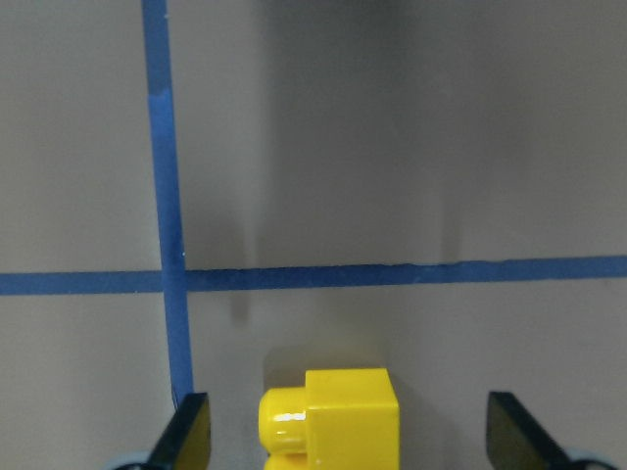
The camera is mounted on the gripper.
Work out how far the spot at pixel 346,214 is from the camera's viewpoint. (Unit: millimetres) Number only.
204
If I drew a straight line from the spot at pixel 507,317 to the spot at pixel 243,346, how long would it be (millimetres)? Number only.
124
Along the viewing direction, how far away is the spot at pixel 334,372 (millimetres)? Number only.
211
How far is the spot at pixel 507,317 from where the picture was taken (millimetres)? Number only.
214
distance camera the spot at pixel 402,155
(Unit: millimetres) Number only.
200
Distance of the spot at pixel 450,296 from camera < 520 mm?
yes
